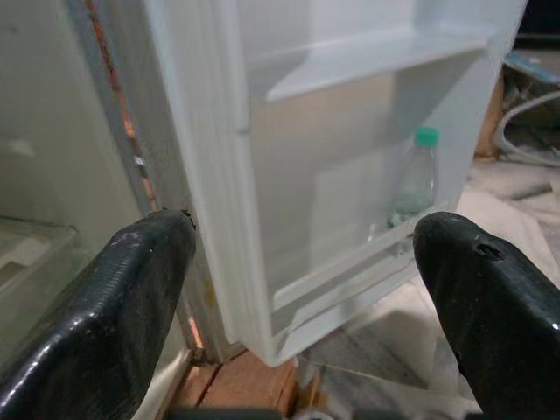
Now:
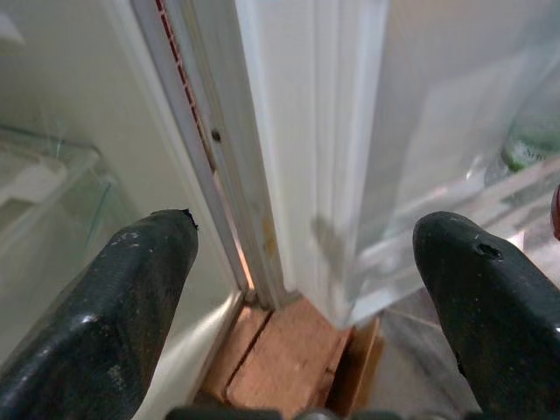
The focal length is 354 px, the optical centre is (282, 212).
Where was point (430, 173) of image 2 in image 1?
[330, 235]
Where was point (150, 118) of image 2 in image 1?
[120, 201]
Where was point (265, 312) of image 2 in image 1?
[212, 368]
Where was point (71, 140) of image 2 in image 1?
[55, 221]
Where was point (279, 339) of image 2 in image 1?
[225, 391]
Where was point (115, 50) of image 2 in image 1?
[100, 158]
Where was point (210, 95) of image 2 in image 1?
[161, 184]
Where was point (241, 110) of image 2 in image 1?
[182, 192]
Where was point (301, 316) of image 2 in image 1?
[244, 369]
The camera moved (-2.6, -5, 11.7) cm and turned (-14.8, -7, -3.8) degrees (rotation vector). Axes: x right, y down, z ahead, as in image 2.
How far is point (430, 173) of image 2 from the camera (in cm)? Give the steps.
In image 1: (330, 235)
Lens distortion: small
Corrected for the turn = (330, 235) rotated by (14.8, 7, 3.8) degrees = (378, 147)
Disparity in x = 378 − 430 = -52 px
Pixels from centre = 378 − 282 = 96 px
Depth = (focal length × move right − pixels from centre × move ahead) / disparity = (354 × (-2.6) − 96 × 11.7) / (-52) = (-920.4 − 1123.2) / (-52) = -2043.6 / (-52) = 39.3 cm
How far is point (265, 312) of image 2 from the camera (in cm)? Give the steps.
In image 1: (212, 368)
Lens distortion: small
Corrected for the turn = (212, 368) rotated by (14.8, 7, 3.8) degrees = (253, 263)
Disparity in y = 263 − 312 = -49 px
Pixels from centre = 263 − 212 = 51 px
Depth = (focal length × move down − pixels from centre × move ahead) / disparity = (354 × (-5) − 51 × 11.7) / (-49) = (-1770 − 596.7) / (-49) = -2366.7 / (-49) = 48.3 cm
